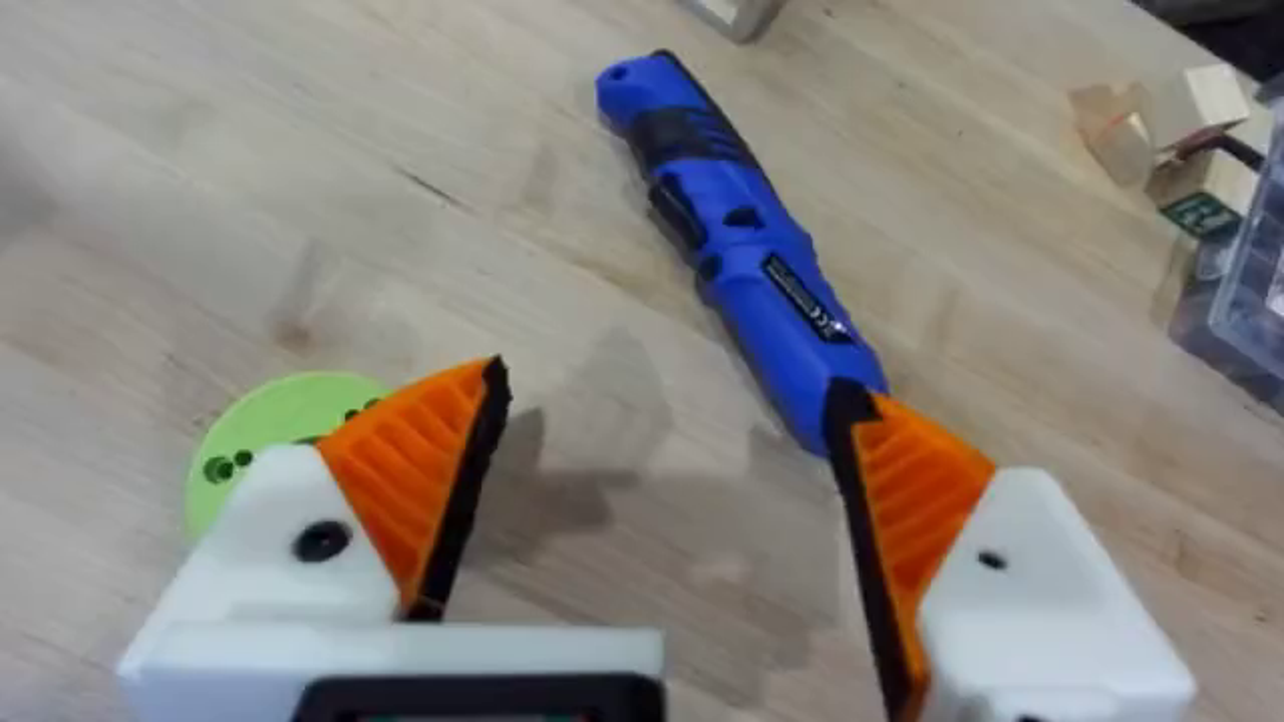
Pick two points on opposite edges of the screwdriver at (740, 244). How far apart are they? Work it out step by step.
Real span ~ 4.6 cm
Edges: (695, 273), (787, 215)
Span in the image = sqrt((787 - 695)**2 + (273 - 215)**2) = 109 px
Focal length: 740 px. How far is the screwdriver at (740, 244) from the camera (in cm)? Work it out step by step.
Depth = focal length * real span / span in the image = 740 * 4.6 / 109 = 31.2 cm
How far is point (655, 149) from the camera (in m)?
0.32
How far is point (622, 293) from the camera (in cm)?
33.1
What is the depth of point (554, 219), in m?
0.33
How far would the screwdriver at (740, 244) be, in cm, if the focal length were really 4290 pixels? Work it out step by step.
Depth = focal length * real span / span in the image = 4290 * 4.6 / 109 = 181.0 cm
